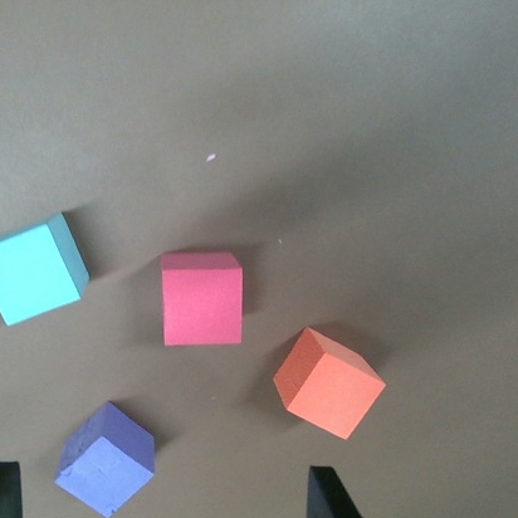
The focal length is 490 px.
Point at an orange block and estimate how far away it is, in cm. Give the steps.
Position in the image: (328, 382)
Opposite edges: (285, 358), (367, 411)
Apparent span = √((367 − 285)² + (411 − 358)²) = 98 px
True span ≈ 8.2 cm
Distance from the camera = focal length × true span / apparent span = 490 × 8.2 / 98 = 41.0 cm
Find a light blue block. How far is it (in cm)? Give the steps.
Position in the image: (27, 268)
Opposite edges: (16, 232), (50, 310)
Apparent span = √((50 − 16)² + (310 − 232)²) = 85 px
True span ≈ 5.9 cm
Distance from the camera = focal length × true span / apparent span = 490 × 5.9 / 85 = 34.0 cm
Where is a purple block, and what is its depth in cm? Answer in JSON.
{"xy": [106, 459], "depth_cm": 40.6}
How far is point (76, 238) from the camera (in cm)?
40.4
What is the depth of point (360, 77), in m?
0.380
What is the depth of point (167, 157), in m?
0.389
